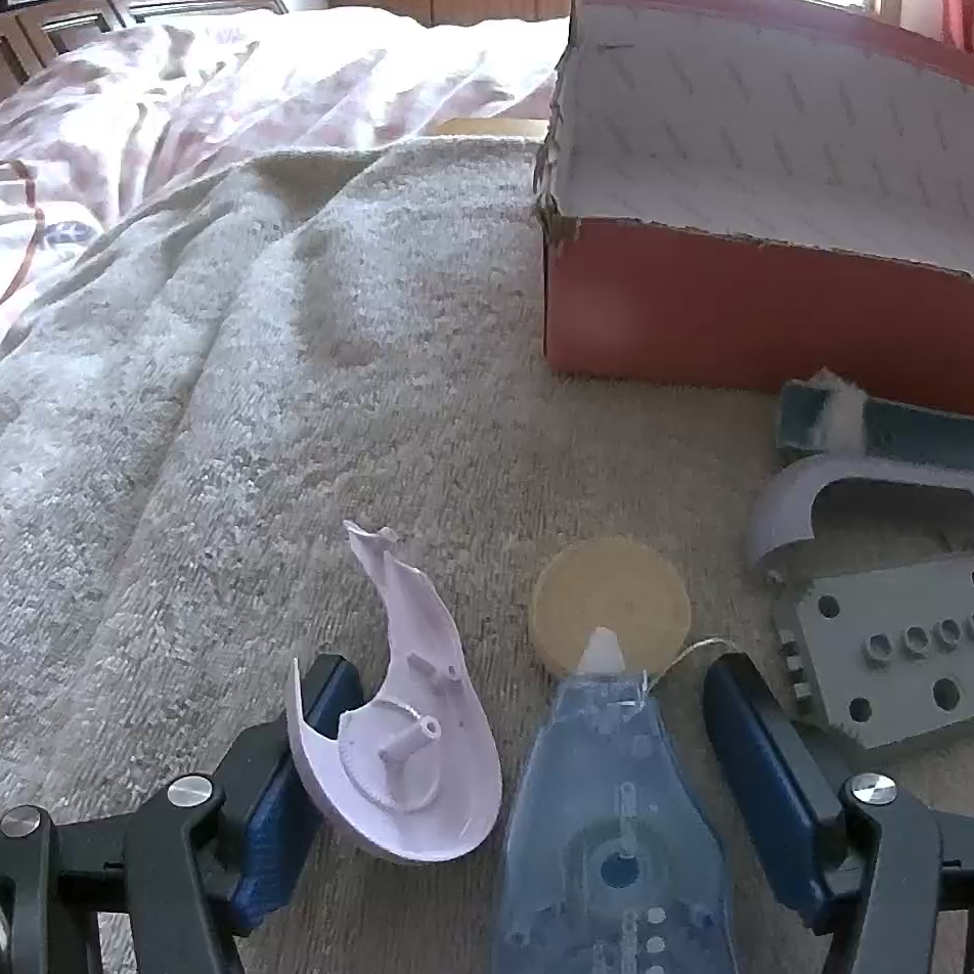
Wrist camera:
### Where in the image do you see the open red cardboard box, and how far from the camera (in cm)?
(x=843, y=327), 14.1 centimeters

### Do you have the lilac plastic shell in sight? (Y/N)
Y

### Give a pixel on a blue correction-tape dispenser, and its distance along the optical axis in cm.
(x=618, y=900), 8.1 centimeters

